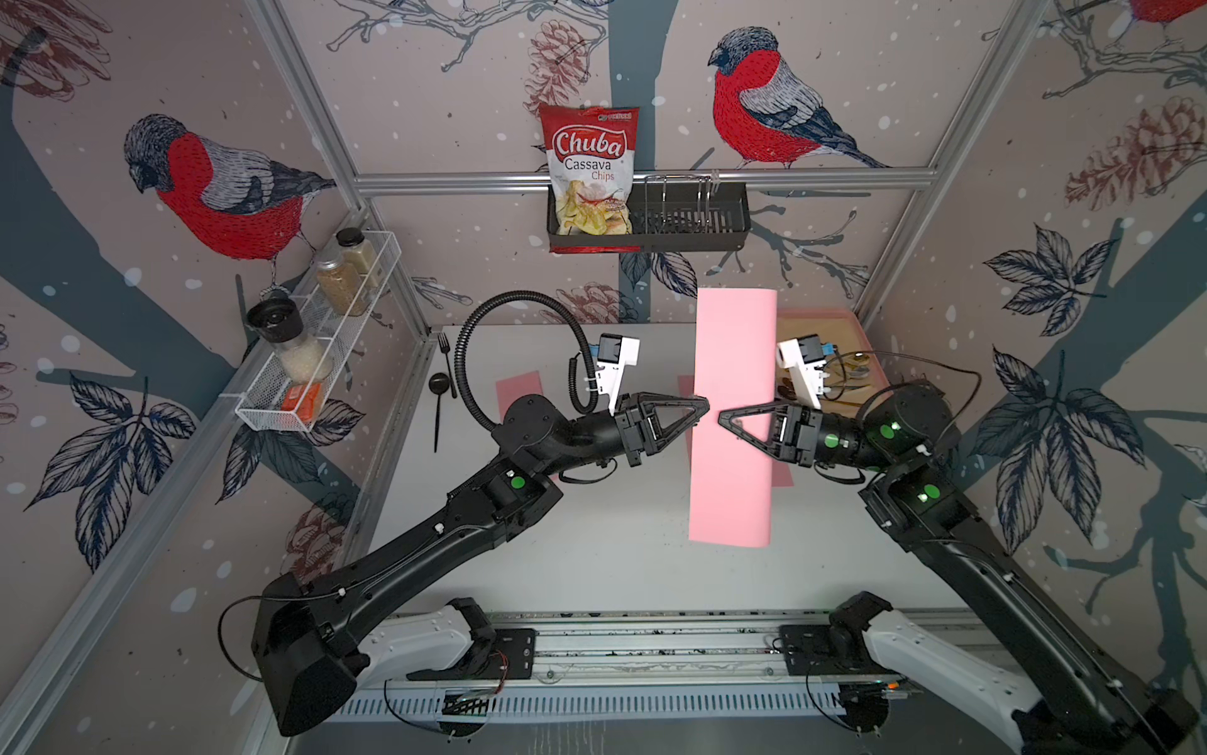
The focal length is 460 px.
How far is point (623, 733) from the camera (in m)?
0.682
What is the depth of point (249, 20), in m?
0.712
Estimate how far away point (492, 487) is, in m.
0.521
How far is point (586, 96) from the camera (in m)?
0.857
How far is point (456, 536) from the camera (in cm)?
46.9
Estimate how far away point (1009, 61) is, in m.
0.773
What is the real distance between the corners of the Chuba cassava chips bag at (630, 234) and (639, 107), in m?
0.226
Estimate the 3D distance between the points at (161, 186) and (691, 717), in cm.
104.0
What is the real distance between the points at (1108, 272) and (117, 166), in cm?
128.1
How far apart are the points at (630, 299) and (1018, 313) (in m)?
0.795
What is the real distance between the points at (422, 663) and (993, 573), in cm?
64.4
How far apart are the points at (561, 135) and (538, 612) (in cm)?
85.7
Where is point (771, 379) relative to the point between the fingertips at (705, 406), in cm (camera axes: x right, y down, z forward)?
7.4, -3.2, -0.5
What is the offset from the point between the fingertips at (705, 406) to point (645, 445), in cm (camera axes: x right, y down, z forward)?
-7.1, 4.2, -1.4
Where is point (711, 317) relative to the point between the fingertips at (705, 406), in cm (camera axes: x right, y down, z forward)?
0.7, -10.4, 0.2
